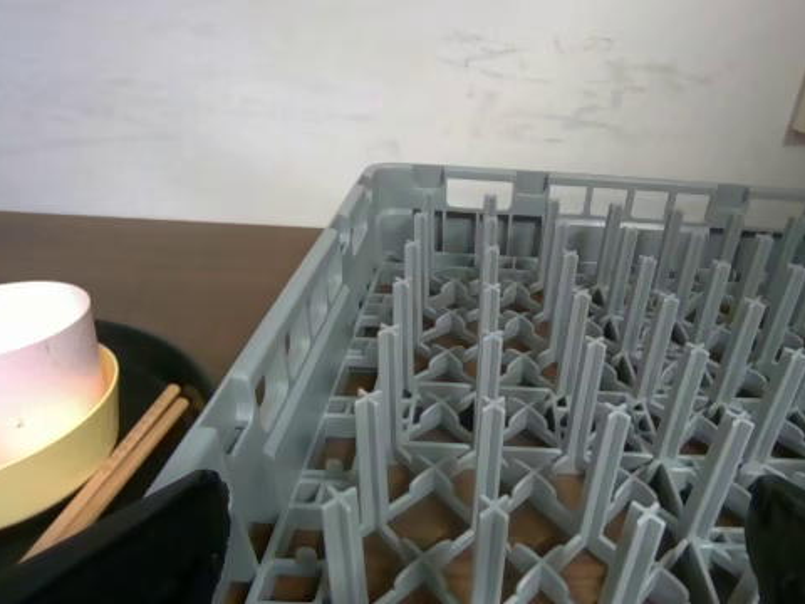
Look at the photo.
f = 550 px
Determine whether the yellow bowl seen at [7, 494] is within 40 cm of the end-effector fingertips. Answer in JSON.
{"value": true}
